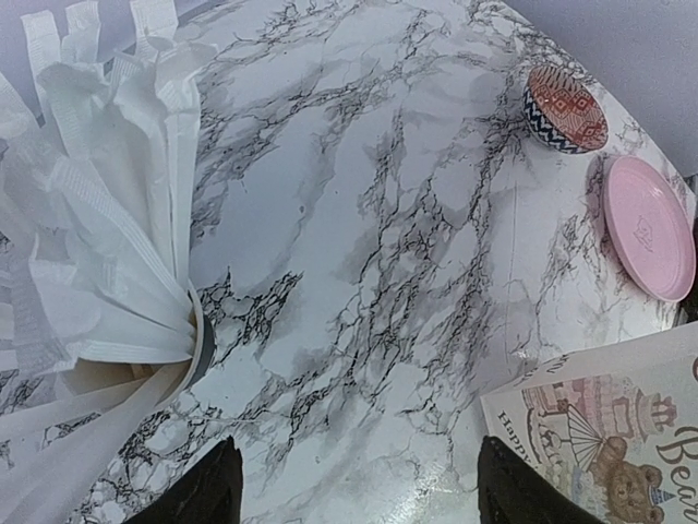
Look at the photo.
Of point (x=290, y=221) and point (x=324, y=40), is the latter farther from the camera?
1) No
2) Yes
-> 2)
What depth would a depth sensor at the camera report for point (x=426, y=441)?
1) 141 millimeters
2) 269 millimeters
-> 2)
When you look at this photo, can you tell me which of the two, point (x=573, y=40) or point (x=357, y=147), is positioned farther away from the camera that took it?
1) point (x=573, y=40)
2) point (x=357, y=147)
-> 1)
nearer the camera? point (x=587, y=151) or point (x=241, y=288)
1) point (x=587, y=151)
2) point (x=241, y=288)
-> 2)
